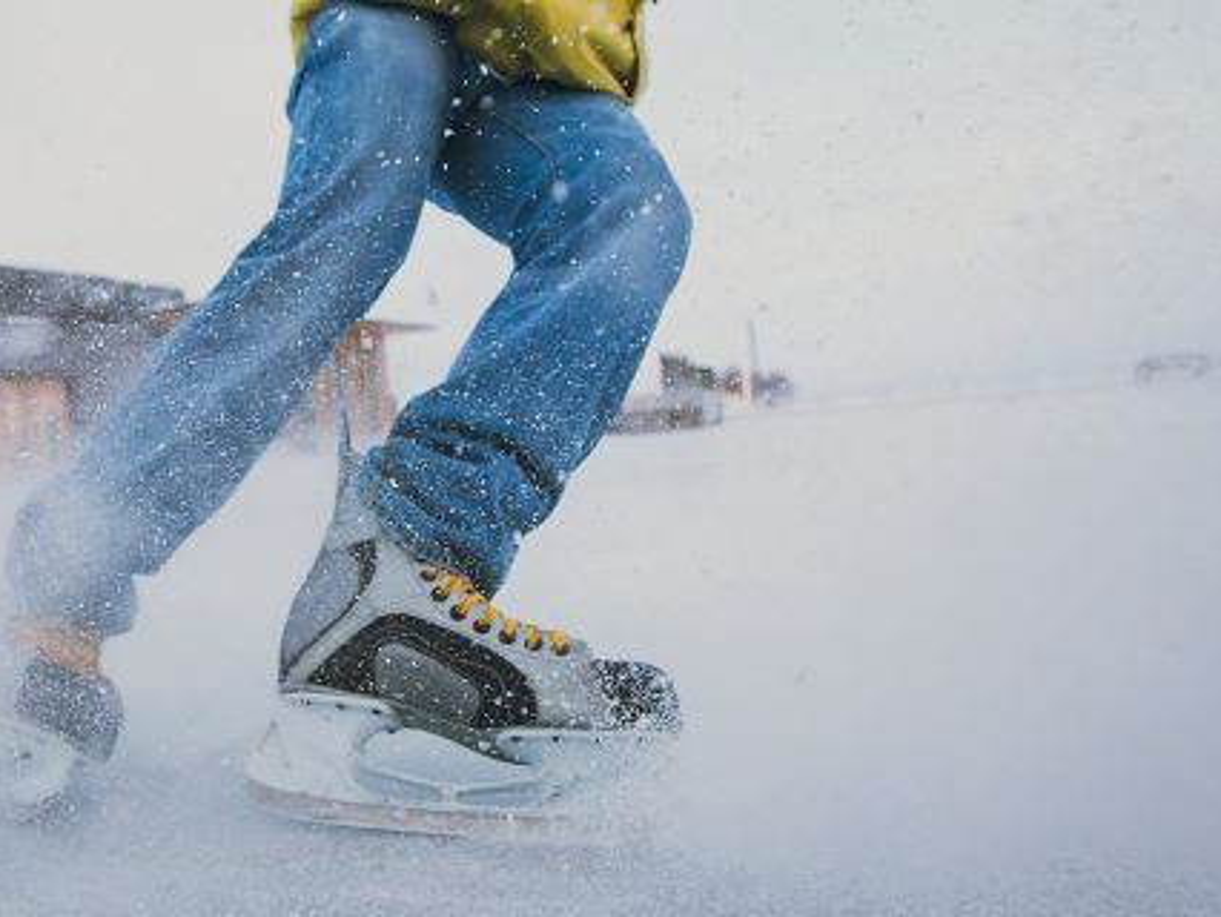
the skate blade at pixel (448, 789) / the skate boot at pixel (448, 706) distance = 62 mm.
the skate blade at pixel (448, 789) depth estimate = 817 mm.
distance from camera to the skate boot at pixel (448, 706) = 855 mm.
the point at (391, 540) z distance from camera = 900 mm.
measured depth of the point at (331, 706) = 870 mm.
camera-to-point at (411, 485) distance = 918 mm.
the point at (331, 706) → the point at (411, 485) length = 175 mm.
